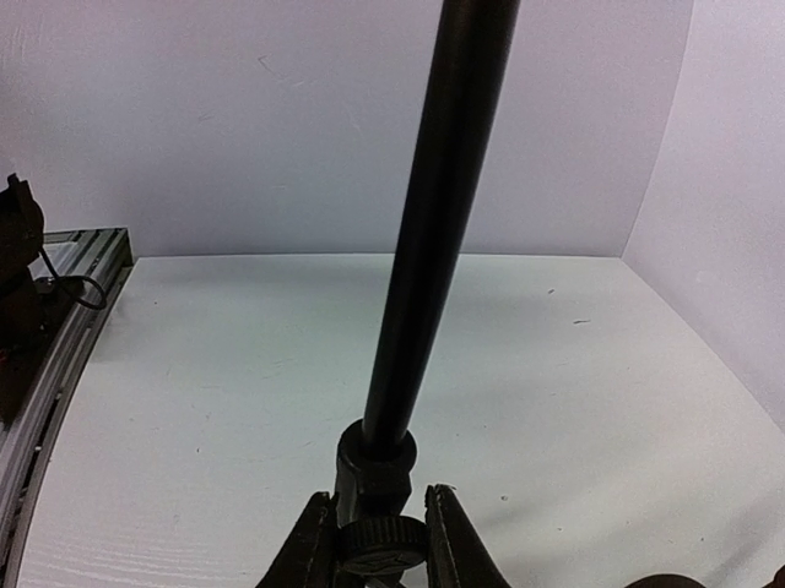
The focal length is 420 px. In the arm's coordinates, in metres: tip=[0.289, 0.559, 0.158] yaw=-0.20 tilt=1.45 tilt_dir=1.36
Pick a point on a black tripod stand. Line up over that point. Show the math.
Black tripod stand: at (350, 539)
Going straight down, the gripper lands at: (381, 509)
Offset right in the image ≈ -0.007 m
Offset up in the image ≈ -0.011 m
Image right, in the arm's axes = (cos(yaw), sin(yaw)) = (cos(-0.20), sin(-0.20)) = (0.980, -0.199)
Image up, in the arm's axes = (-sin(yaw), cos(yaw)) = (0.199, 0.980)
Move = offset right · image right + offset up · image up = -0.007 · (0.980, -0.199) + (-0.011) · (0.199, 0.980) = (-0.009, -0.009) m
Goal = tip + move = (0.289, 0.559) + (-0.009, -0.009) = (0.280, 0.550) m
Length of the move = √((-0.009)² + (-0.009)²) = 0.013 m
Lined up before moving (within 0.02 m)? 0.013 < 0.02, so yes
